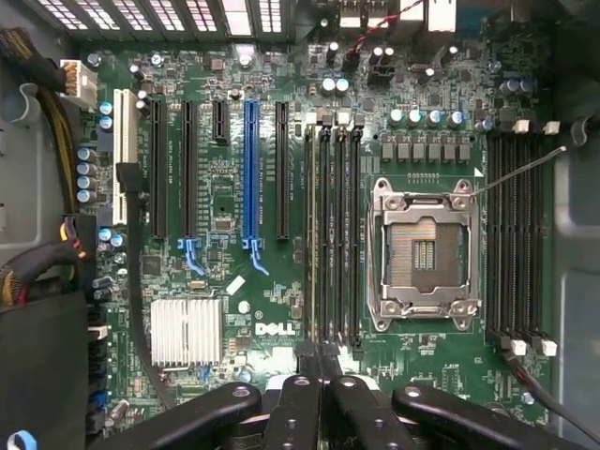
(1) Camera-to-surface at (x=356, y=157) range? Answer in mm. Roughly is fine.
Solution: That's 246 millimeters.
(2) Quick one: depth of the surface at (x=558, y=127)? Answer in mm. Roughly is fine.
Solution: About 231 millimeters from the camera.
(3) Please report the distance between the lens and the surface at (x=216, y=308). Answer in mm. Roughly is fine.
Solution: Close to 239 millimeters.
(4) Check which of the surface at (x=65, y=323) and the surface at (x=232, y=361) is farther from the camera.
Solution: The surface at (x=232, y=361) sits farther back.
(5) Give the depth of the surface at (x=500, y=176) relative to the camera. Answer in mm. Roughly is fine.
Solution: 248 millimeters.
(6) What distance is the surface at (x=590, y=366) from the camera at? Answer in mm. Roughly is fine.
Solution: I'd estimate 224 millimeters.
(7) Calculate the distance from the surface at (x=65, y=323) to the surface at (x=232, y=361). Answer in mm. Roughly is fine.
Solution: approx 102 millimeters
